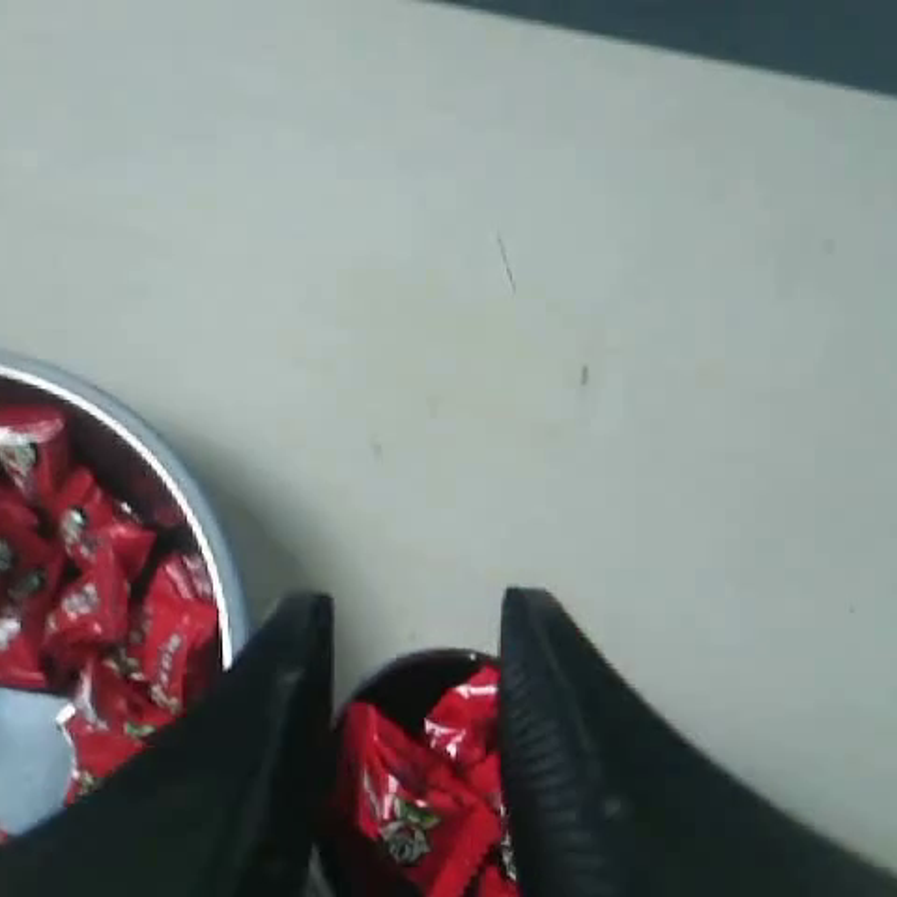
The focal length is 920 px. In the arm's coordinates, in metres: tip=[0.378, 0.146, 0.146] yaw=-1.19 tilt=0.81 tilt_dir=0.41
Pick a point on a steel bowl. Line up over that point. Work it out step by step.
Steel bowl: at (12, 774)
Going straight down, the gripper lands at: (422, 740)
Error right in the picture: about -0.120 m
Error up in the picture: about -0.001 m
Picture right, in the arm's axes = (cos(yaw), sin(yaw)) = (cos(-1.19), sin(-1.19)) = (0.372, -0.928)
Picture up, in the arm's axes = (-sin(yaw), cos(yaw)) = (0.928, 0.372)
Move = error right * picture right + error up * picture up = -0.120 * (0.372, -0.928) + (-0.001) * (0.928, 0.372) = (-0.046, 0.111) m
Target = tip + move = (0.378, 0.146) + (-0.046, 0.111) = (0.332, 0.257) m
Distance to move = sqrt((-0.046)^2 + 0.111^2) = 0.120 m
Lined up to begin with (within 0.02 m)? 0.120 >= 0.02, so no
